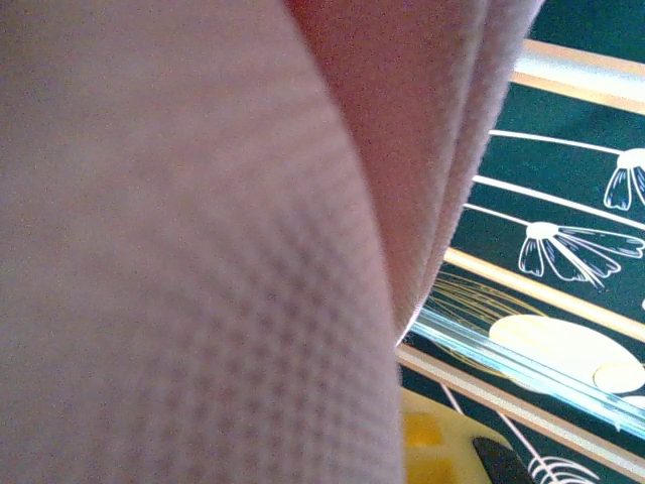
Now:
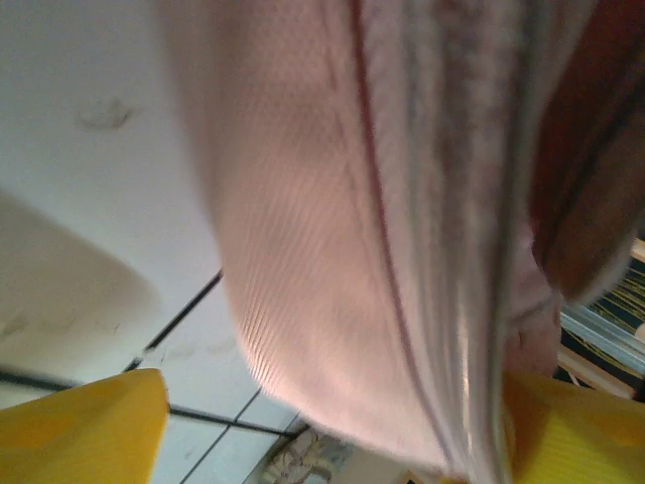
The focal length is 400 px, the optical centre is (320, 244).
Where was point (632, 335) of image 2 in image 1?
[487, 337]
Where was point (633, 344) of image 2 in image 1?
[490, 345]
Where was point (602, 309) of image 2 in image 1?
[458, 317]
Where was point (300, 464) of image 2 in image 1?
out of view
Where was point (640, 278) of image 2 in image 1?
[475, 286]
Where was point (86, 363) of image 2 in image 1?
out of view
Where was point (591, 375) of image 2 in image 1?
[459, 382]
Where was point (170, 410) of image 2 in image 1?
out of view
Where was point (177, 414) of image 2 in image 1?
out of view
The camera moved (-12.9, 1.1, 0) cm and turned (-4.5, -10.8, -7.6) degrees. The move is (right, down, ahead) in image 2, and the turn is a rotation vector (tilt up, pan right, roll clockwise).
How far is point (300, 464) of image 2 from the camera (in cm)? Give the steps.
Same point in image 1: out of view, so can't triangulate
Depth ≈ 28.0 cm
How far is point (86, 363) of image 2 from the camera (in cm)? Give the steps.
Same point in image 1: out of view, so can't triangulate
Depth ≈ 10.0 cm
